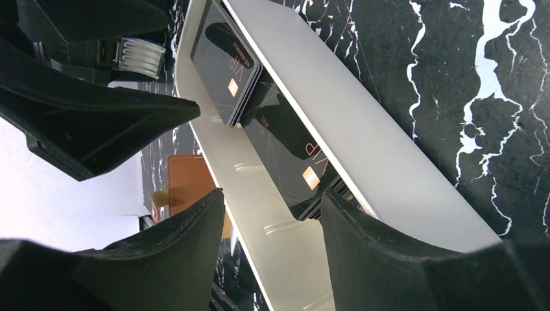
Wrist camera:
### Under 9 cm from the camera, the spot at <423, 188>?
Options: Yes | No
No

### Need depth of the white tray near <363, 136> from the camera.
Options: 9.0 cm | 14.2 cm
14.2 cm

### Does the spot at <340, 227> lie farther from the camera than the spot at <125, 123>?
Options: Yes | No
No

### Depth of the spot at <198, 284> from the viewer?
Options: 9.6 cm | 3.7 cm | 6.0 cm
9.6 cm

